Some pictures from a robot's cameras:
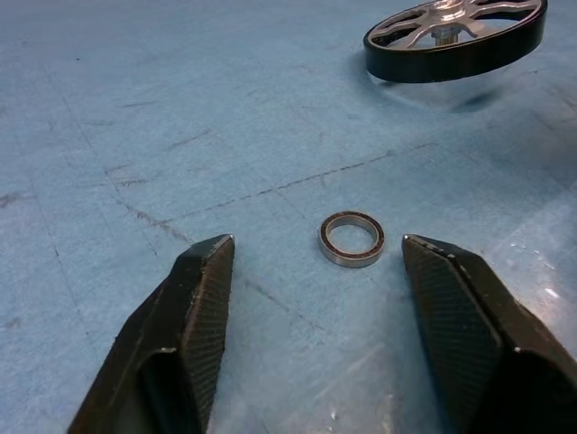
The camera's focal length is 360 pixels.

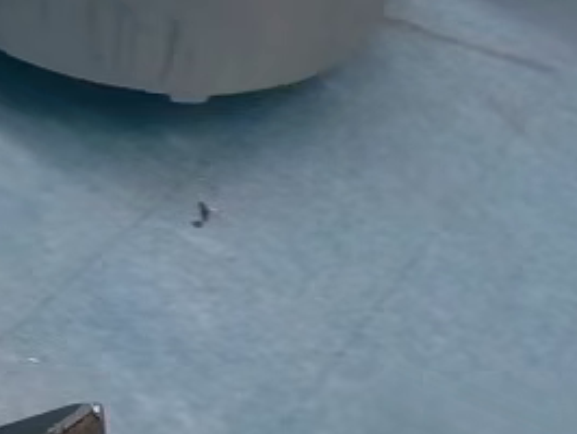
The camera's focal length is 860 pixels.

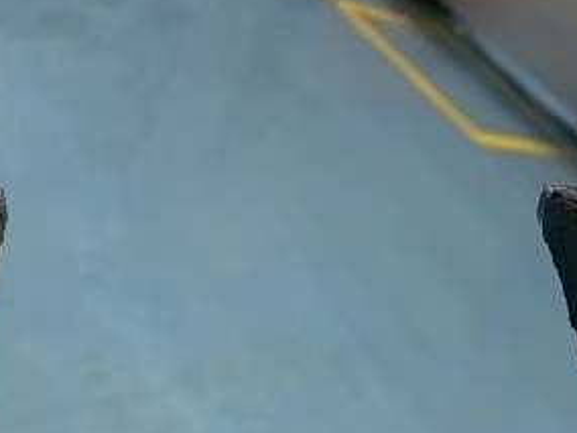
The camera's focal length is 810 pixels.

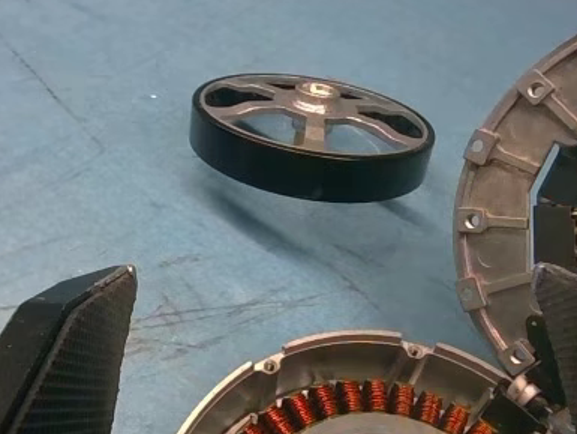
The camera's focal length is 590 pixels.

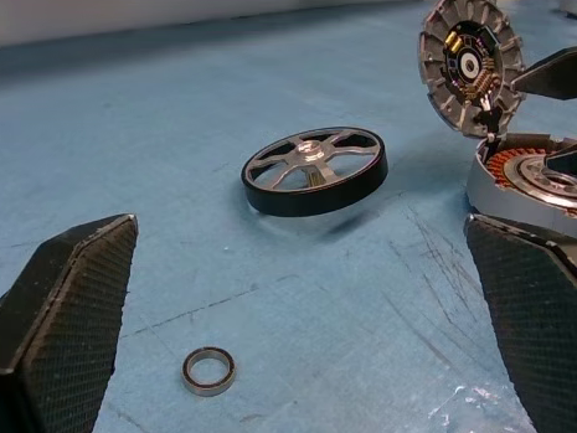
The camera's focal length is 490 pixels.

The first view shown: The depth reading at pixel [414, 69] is 6.4 inches.
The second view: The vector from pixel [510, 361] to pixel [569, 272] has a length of 1.0 inches.
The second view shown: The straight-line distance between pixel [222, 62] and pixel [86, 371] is 1.9 inches.
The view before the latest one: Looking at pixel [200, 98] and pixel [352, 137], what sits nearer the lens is pixel [200, 98].
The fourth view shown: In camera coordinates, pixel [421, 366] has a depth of 5.5 inches.
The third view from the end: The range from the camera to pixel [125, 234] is 12.0 inches.
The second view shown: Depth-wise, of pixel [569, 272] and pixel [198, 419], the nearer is pixel [198, 419].
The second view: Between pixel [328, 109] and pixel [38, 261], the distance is 2.5 inches.
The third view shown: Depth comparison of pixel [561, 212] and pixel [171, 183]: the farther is pixel [171, 183].
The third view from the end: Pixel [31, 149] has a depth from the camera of 12.2 inches.
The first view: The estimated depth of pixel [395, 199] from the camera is 4.9 inches.
